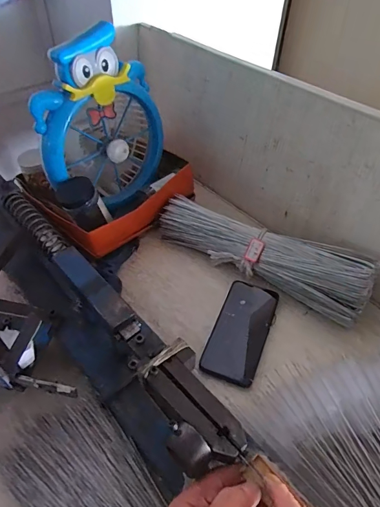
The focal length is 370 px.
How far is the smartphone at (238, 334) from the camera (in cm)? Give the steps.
Opposite edges: (254, 285), (222, 380)
True span across the line of sight ≈ 14.9 cm
Span in the image = √((254 - 222)² + (380 - 285)²) = 100 px
Distance from the camera = focal length · true span / span in the image = 370 · 14.9 / 100 = 55.1 cm
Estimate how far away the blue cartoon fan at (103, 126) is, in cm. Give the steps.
Opposite edges: (106, 21), (107, 206)
True span across the line of sight ≈ 31.4 cm
Span in the image = √((107 - 106)² + (206 - 21)²) = 185 px
Distance from the camera = focal length · true span / span in the image = 370 · 31.4 / 185 = 62.8 cm
